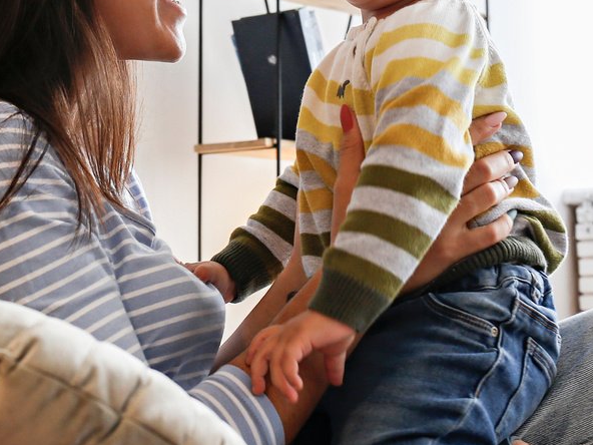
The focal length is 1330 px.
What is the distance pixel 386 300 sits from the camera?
1.17 metres

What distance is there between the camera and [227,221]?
303 centimetres

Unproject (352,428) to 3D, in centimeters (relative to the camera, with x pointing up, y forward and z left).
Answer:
(-18, 120, -5)

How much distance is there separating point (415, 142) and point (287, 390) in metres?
0.26

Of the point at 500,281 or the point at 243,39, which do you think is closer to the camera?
the point at 500,281

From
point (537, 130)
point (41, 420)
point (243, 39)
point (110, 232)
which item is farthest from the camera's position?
point (537, 130)

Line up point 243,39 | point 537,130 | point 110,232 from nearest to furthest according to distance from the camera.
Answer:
1. point 110,232
2. point 243,39
3. point 537,130

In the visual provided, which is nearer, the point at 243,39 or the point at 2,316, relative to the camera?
the point at 2,316

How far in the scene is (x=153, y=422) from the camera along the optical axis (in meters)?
0.75

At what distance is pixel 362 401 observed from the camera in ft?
4.00

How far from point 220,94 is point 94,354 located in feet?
7.50

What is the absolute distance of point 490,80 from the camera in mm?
1406

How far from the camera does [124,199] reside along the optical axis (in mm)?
1375

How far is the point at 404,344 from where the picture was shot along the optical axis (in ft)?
4.12

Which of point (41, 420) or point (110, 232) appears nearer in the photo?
point (41, 420)

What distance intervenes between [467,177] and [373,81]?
135 mm

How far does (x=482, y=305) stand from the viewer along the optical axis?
131 centimetres

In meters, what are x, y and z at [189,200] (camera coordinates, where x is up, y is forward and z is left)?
(0.05, 2.92, 0.23)

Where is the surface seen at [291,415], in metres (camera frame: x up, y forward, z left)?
(-0.17, 1.21, 0.00)

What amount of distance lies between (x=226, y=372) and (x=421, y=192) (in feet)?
0.77

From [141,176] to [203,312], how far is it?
1.56 m

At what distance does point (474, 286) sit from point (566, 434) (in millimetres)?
207

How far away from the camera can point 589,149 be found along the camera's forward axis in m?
3.64
